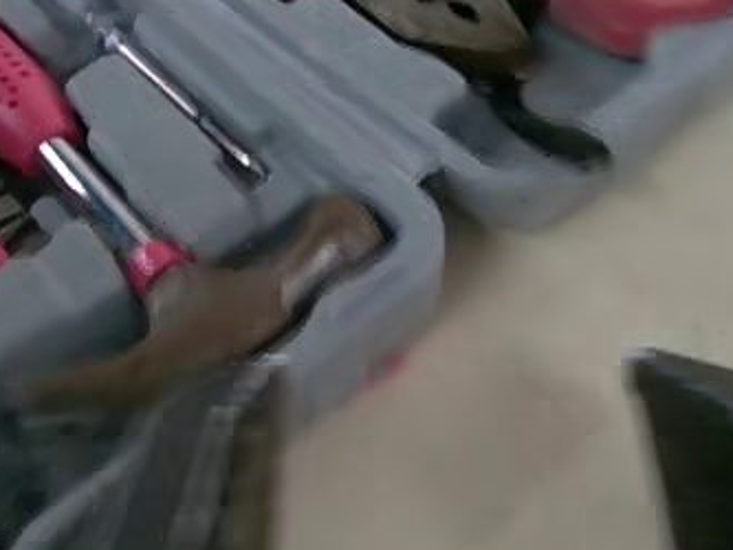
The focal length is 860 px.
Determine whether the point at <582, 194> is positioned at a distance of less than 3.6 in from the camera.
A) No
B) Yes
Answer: A
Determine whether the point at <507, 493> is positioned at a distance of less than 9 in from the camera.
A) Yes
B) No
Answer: A
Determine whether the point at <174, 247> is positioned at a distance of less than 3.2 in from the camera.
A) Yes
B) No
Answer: B
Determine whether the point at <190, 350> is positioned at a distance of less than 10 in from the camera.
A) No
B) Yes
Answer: B
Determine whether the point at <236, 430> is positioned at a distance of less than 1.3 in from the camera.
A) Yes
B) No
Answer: B
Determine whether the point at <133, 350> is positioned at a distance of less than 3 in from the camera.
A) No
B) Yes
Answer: A
